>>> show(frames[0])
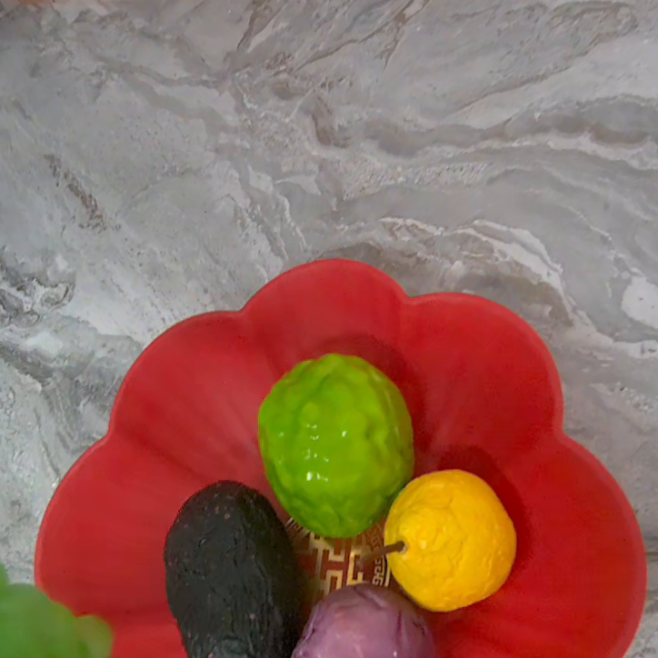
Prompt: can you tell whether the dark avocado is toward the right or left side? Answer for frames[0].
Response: Left

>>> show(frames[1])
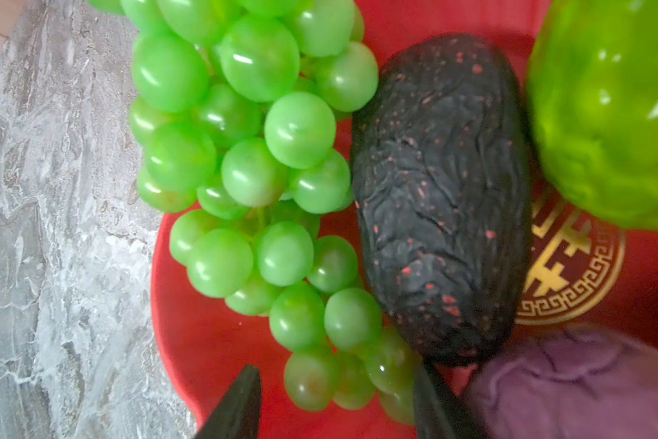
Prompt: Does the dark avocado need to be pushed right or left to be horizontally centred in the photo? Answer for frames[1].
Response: Left

